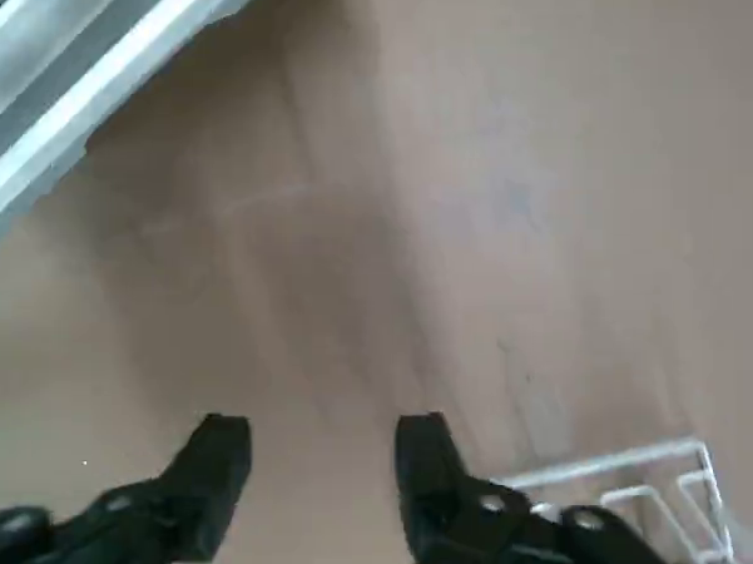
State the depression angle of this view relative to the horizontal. around 78°
